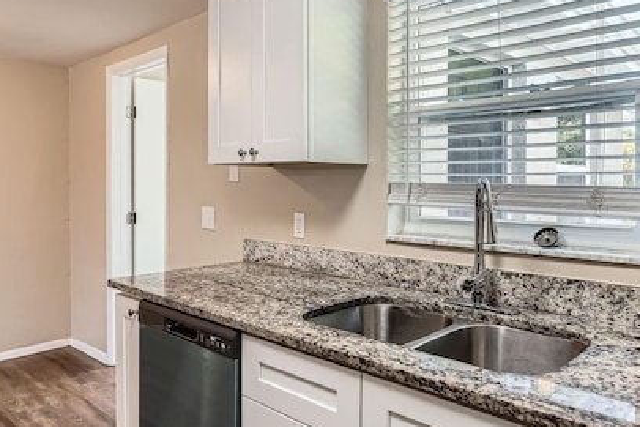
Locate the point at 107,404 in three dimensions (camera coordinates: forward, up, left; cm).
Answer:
(325, -109, 119)

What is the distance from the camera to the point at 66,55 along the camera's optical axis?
12.9 feet

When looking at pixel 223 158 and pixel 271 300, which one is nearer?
pixel 271 300

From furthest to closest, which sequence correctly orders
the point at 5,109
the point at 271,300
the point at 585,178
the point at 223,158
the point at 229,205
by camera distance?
the point at 5,109 > the point at 229,205 > the point at 223,158 > the point at 271,300 > the point at 585,178

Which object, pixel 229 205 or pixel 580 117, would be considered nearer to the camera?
pixel 580 117

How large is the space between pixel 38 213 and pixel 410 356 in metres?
3.83

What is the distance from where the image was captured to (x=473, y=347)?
1.47m

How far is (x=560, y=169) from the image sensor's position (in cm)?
153

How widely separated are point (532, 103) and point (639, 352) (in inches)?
32.0

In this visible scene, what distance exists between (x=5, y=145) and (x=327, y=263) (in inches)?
118

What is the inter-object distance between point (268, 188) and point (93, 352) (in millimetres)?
2383

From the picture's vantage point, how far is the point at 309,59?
6.00ft

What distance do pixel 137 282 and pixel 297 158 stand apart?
0.75 m

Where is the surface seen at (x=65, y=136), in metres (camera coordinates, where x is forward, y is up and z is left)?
(4.31, 0.60, 1.92)

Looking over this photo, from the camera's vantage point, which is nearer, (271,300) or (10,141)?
(271,300)

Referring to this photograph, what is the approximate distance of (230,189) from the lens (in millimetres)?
2765

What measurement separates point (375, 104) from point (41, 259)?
10.8ft

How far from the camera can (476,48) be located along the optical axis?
1.72 meters

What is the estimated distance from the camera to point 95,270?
405 cm

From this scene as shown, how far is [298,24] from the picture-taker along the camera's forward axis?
1.83m

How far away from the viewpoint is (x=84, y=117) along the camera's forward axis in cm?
413

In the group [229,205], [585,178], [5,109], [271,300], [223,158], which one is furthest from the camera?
[5,109]

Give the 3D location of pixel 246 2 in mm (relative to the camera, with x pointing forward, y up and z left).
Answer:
(2037, 804, 271)
